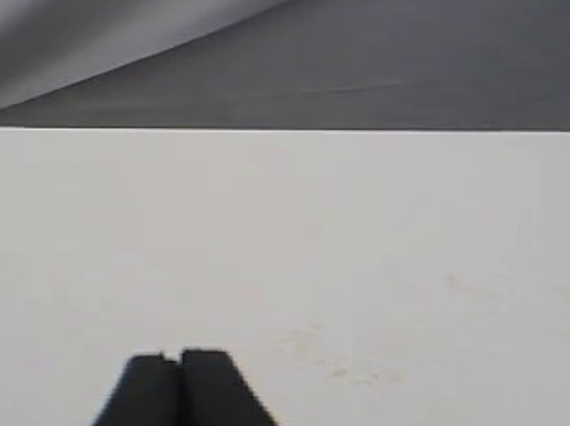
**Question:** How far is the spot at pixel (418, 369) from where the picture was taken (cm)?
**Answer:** 44.7cm.

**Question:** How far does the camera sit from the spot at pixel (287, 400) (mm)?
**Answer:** 422mm.

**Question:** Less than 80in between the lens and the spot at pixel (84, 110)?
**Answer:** Yep.

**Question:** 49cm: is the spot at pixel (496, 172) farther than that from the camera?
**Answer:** Yep.

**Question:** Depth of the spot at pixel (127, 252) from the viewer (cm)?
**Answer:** 52.8cm.

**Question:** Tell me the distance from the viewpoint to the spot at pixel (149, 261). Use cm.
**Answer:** 52.1cm.

